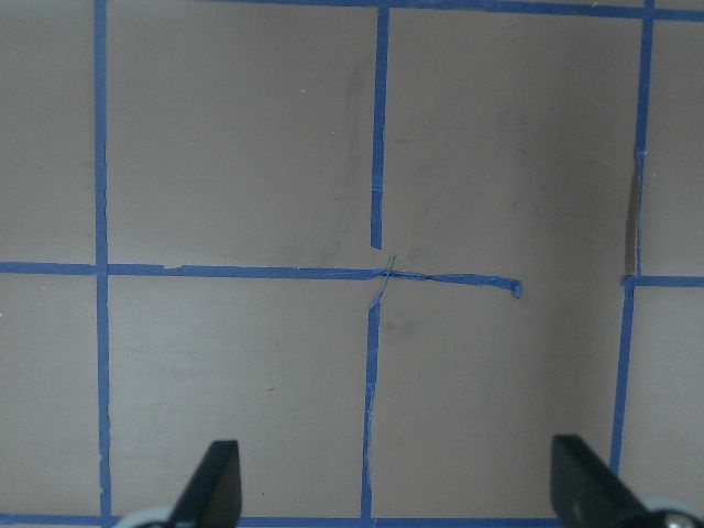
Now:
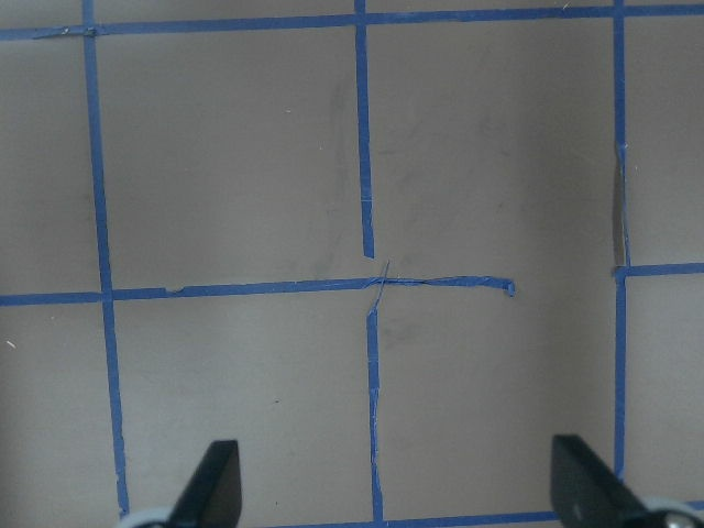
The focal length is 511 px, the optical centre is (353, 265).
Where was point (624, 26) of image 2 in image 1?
[653, 30]
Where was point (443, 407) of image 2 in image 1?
[440, 406]
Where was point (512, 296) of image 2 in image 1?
[518, 298]
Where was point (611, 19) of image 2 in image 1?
[640, 21]
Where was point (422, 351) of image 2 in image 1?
[423, 348]
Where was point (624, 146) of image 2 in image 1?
[643, 153]
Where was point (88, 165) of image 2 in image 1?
[91, 132]
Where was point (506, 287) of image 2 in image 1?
[513, 288]
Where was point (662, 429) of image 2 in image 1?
[659, 443]
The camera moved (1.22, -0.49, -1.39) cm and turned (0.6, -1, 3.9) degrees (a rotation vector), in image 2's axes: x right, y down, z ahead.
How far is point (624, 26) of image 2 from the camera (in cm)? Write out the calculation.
Same point in image 1: (653, 30)
Lens distortion: small
With the camera's turn undone = (653, 30) rotated by (-0.6, 1, -3.9) degrees = (647, 14)
Disparity in x = 647 - 624 = 23 px
Pixels from centre = 647 - 353 = 294 px
Depth = (focal length * move right - pixels from centre * move ahead) / disparity = (511 * 1.22 - 294 * (-1.39)) / 23 = (623.42 - (-408.66)) / 23 = 1032.08 / 23 = 44.9 cm
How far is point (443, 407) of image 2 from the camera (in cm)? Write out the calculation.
Same point in image 1: (440, 406)
Lens distortion: small
With the camera's turn undone = (440, 406) rotated by (-0.6, 1, -3.9) degrees = (459, 406)
Disparity in x = 459 - 443 = 16 px
Pixels from centre = 459 - 353 = 106 px
Depth = (focal length * move right - pixels from centre * move ahead) / disparity = (511 * 1.22 - 106 * (-1.39)) / 16 = (623.42 - (-147.34)) / 16 = 770.76 / 16 = 48.2 cm
